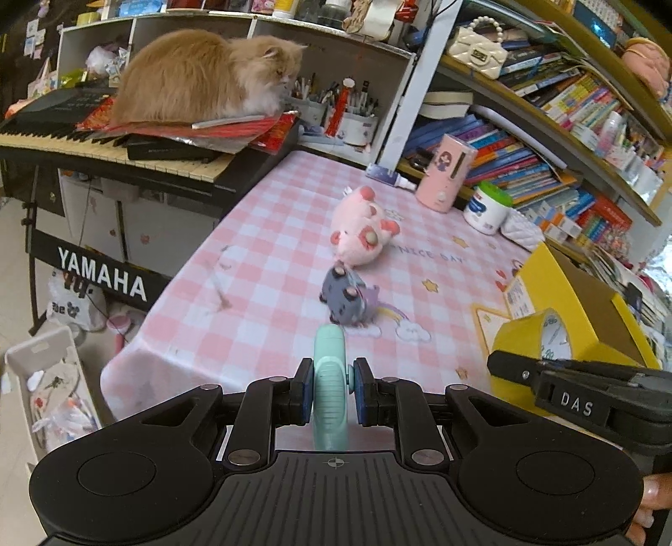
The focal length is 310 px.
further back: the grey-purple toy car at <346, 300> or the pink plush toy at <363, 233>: pink plush toy
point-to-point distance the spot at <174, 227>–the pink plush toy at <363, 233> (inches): 33
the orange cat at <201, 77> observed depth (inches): 17
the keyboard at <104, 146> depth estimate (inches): 17
